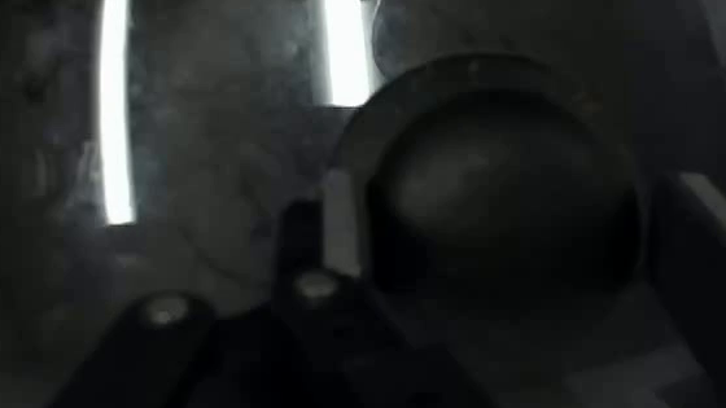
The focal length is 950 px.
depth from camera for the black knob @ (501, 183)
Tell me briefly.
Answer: Close to 15.7 cm.
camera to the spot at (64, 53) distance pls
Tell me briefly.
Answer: 20.2 cm from the camera.
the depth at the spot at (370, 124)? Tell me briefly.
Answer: 17.0 cm.
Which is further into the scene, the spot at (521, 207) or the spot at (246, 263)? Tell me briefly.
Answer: Probably the spot at (246, 263).
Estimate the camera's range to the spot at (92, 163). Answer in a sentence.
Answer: The spot at (92, 163) sits about 20.4 cm away.
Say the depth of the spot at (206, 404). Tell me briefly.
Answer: Estimated at 10.9 cm.
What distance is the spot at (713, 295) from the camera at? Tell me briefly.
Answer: Somewhere near 14.5 cm.
